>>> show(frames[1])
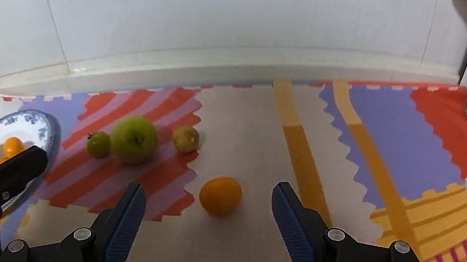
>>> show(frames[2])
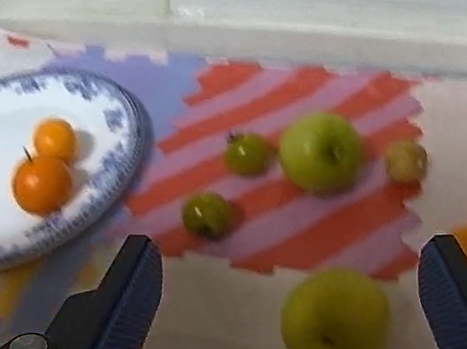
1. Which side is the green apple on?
right
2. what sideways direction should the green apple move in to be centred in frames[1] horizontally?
right
